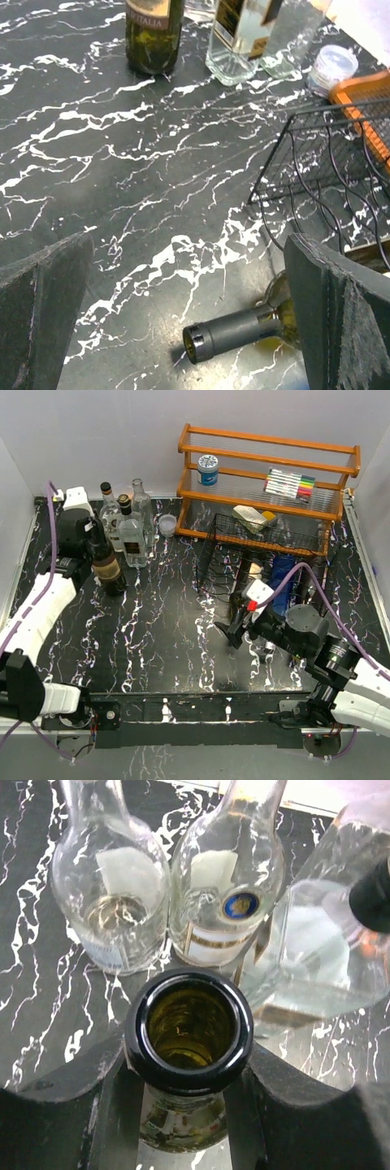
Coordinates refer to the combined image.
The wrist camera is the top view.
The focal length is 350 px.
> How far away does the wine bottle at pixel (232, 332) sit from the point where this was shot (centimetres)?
27.8
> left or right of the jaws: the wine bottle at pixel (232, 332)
right
